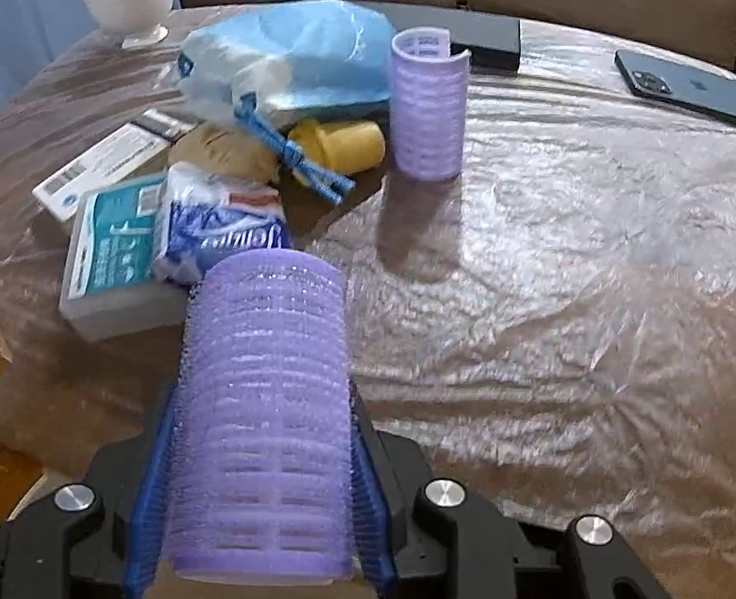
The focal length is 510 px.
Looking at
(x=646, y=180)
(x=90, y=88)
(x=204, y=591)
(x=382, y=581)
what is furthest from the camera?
(x=90, y=88)

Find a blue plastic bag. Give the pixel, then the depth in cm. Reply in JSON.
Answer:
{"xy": [291, 60], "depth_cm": 23.6}

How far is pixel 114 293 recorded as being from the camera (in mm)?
208

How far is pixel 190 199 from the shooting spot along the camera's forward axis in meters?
0.22

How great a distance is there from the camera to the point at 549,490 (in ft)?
0.59

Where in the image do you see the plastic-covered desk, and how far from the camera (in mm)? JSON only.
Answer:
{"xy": [616, 317], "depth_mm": 229}

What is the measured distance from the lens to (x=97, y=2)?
0.36 metres

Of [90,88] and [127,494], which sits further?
[90,88]

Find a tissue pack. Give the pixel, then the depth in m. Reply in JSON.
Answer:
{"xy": [221, 227], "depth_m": 0.212}

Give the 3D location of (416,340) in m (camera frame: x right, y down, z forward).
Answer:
(0.021, 0.018, 0.224)

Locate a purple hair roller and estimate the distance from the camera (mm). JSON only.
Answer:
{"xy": [262, 411], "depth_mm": 93}

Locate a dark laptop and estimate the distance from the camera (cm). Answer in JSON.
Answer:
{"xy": [481, 41], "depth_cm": 36.0}

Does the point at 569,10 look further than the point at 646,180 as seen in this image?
Yes

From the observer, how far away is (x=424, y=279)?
0.24 meters

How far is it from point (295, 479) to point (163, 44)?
47.7cm

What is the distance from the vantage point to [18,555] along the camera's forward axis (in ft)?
0.18

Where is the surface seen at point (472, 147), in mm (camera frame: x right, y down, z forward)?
(67, -92, 303)

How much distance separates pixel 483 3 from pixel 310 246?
1.56 m

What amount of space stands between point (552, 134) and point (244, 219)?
0.21 m

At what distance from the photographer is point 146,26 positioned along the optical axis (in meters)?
0.41

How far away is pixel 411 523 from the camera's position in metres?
0.08

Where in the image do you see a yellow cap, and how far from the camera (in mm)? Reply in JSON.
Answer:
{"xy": [337, 143], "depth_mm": 262}

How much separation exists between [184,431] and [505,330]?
16.4cm
